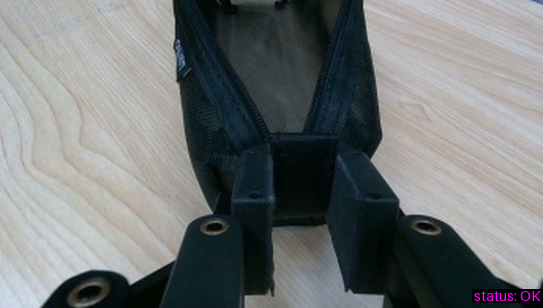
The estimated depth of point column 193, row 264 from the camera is 6 centimetres.
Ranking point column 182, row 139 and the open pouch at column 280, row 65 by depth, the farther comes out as the open pouch at column 280, row 65.
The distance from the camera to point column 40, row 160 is 18 centimetres.
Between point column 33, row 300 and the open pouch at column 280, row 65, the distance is 18 centimetres.
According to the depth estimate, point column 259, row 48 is 24 centimetres from the camera.
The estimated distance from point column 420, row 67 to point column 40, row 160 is 24 centimetres.
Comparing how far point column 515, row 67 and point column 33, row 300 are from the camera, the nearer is point column 33, row 300.
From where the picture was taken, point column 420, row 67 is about 24 centimetres away.
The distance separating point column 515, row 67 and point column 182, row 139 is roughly 23 centimetres.
